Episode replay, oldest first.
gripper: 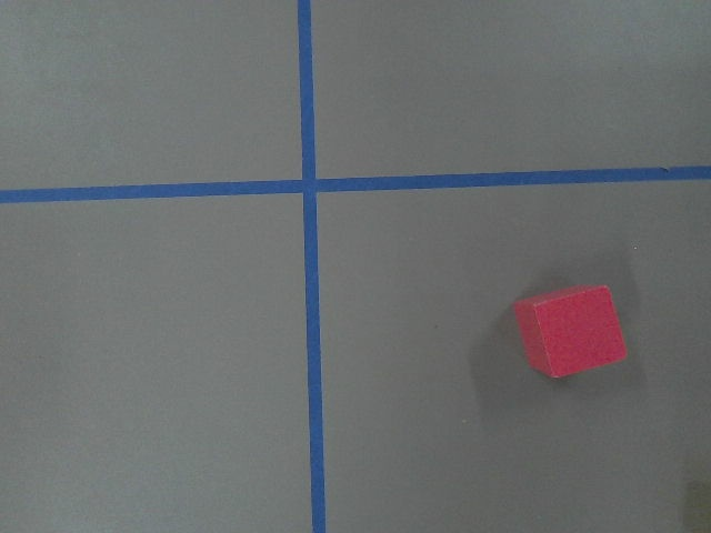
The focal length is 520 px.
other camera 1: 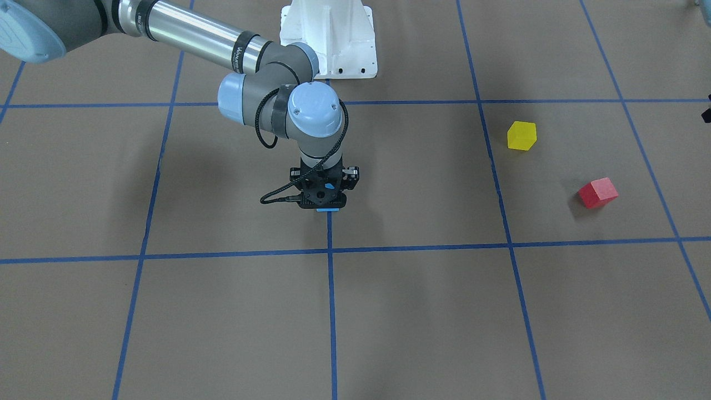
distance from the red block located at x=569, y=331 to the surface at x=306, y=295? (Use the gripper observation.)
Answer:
18.5cm.
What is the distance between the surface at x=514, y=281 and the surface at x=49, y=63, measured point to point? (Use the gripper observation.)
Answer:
39.4cm.
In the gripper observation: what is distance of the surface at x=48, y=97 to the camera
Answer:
39.6cm.
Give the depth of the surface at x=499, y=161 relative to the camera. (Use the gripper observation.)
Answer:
38.9cm.
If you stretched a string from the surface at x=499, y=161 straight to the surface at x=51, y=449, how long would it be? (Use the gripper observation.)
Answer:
40.2cm.
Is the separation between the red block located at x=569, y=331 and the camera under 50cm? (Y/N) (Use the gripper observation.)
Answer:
Y.
